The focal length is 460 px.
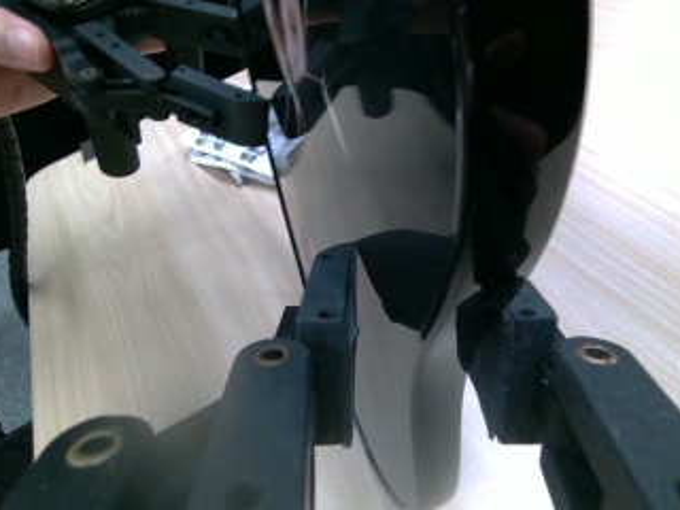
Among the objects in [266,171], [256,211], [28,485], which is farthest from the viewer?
[266,171]

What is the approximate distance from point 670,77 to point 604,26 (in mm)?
103

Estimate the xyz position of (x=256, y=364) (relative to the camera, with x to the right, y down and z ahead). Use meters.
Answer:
(-0.012, 0.016, 0.068)

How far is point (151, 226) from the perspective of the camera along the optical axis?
375 millimetres

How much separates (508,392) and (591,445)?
2.1cm

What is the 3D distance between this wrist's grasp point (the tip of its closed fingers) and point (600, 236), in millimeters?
189

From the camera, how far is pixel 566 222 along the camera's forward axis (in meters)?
0.26

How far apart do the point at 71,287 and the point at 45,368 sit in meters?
0.07

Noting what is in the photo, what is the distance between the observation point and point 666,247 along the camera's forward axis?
0.23m

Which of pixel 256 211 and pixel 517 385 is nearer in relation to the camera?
pixel 517 385

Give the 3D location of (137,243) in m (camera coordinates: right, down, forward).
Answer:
(-0.155, -0.009, 0.365)

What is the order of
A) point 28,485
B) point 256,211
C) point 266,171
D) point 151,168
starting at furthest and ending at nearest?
point 151,168, point 266,171, point 256,211, point 28,485

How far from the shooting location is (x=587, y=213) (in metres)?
0.26

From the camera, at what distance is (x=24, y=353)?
4.414 feet

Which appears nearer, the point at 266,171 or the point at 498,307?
the point at 498,307

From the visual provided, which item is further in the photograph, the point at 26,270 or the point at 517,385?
the point at 26,270

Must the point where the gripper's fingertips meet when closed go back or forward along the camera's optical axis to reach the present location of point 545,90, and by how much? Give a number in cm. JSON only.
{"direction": "back", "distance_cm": 5.6}

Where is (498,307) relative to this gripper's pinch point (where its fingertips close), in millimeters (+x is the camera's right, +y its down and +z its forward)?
(11, 3, -33)

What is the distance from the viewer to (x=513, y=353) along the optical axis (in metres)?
0.07

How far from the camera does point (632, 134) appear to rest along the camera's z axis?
0.971 ft

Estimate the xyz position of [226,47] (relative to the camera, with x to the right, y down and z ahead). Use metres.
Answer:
(-0.054, -0.100, 0.225)

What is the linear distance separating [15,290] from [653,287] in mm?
426

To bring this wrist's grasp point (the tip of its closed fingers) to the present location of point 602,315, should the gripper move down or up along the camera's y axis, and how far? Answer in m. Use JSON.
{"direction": "down", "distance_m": 0.023}

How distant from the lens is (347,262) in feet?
0.32

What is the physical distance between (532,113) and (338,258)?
0.06 meters

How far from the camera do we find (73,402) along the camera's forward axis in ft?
0.90

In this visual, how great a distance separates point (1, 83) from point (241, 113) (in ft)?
0.48
